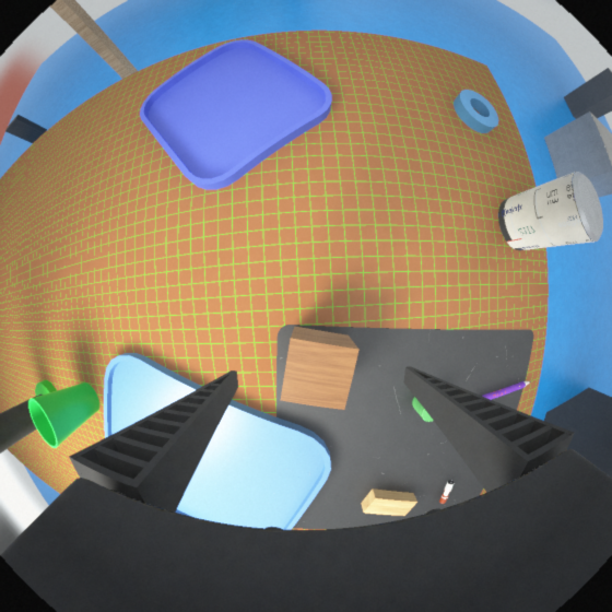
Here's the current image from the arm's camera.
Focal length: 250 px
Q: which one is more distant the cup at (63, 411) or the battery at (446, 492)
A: battery
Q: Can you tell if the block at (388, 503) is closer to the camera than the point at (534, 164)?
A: Yes
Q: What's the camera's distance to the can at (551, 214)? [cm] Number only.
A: 13.2
